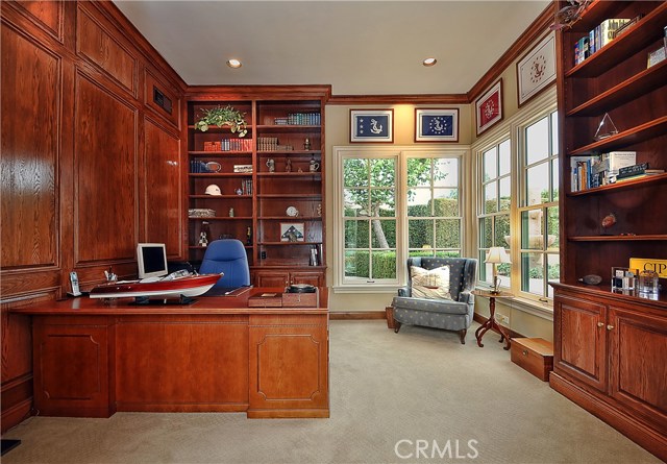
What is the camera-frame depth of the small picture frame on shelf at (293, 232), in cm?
464.8
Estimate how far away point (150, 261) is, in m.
2.97
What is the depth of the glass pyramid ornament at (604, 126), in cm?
236.7
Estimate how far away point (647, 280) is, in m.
1.92
